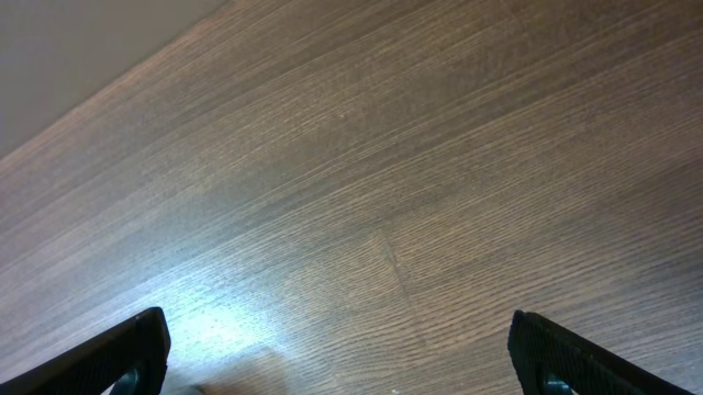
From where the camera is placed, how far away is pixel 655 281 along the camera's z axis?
0.747 ft

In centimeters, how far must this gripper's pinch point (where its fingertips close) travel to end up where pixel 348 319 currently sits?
19.4

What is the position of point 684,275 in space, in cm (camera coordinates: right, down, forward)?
(21.3, 5.1, 22.4)

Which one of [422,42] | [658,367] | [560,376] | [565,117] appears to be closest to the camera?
[560,376]

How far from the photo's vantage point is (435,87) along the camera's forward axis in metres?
0.29

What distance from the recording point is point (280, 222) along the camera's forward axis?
0.31m

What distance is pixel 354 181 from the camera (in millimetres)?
298

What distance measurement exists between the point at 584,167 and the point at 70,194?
0.49 metres

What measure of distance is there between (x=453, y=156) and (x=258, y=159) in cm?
17.2

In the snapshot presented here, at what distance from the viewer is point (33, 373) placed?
0.06 meters

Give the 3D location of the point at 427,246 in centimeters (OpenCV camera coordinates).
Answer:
(6.1, 3.8, 27.2)

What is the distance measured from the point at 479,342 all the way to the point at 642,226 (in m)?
0.13

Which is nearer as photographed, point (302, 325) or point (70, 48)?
point (302, 325)

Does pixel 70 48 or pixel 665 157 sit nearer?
pixel 665 157

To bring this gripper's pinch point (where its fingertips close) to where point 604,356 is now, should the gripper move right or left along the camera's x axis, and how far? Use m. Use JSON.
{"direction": "right", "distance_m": 0.049}

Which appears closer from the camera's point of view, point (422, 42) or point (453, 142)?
point (453, 142)

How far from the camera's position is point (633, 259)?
0.23 m

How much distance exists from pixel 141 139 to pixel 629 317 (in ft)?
1.47

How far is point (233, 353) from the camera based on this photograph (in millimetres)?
301

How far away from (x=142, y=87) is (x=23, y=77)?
0.10 metres

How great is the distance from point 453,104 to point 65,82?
40.0cm

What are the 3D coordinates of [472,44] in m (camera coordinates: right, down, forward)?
(0.102, -0.125, 0.291)

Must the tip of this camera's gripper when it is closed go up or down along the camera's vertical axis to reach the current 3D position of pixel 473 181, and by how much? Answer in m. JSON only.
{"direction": "up", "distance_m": 0.046}

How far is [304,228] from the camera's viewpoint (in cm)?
30.3

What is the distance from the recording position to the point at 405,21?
0.31 m

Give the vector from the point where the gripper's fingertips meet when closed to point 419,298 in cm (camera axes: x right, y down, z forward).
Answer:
(5.3, 4.2, 17.2)

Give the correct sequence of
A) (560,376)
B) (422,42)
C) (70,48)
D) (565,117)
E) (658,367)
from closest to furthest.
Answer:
(560,376) → (658,367) → (565,117) → (422,42) → (70,48)
